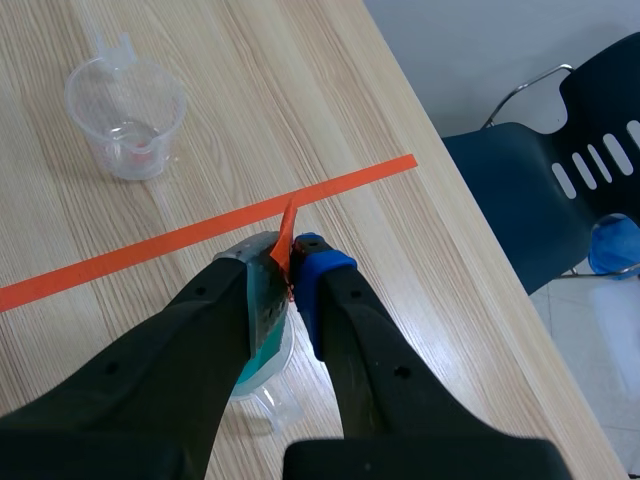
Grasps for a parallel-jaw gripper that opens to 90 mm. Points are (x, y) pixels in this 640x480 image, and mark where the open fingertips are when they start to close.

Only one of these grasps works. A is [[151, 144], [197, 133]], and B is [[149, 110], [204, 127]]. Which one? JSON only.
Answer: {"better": "B", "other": "slips"}

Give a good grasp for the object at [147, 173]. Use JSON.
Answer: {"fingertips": [[51, 85], [113, 115]]}

